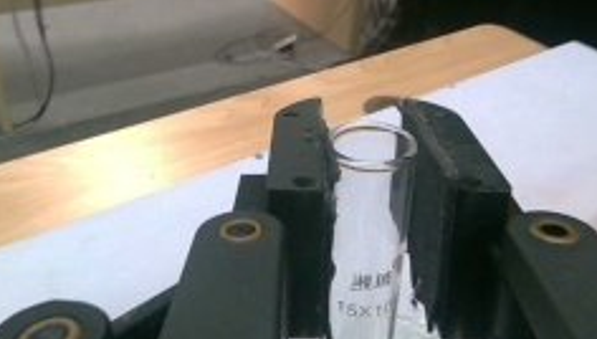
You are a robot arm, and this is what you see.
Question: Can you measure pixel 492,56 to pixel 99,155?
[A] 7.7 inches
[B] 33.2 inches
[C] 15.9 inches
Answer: C

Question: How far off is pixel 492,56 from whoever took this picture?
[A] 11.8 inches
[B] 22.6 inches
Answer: B

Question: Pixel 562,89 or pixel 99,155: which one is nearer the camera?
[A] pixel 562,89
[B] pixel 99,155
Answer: B

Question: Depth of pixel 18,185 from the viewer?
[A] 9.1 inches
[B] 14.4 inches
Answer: B

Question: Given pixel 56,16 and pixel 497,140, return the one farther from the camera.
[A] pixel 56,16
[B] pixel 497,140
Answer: A

